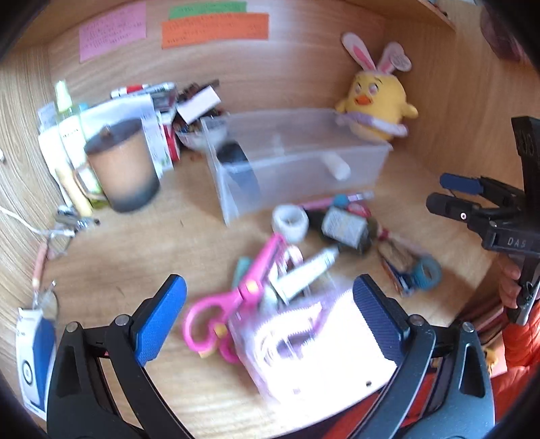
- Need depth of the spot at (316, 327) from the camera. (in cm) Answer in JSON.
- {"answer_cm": 13.8}
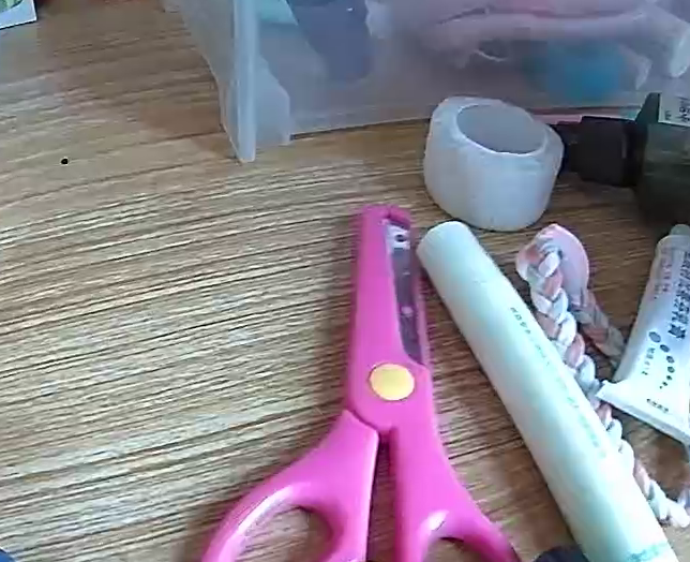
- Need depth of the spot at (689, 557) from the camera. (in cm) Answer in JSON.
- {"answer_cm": 12.0}
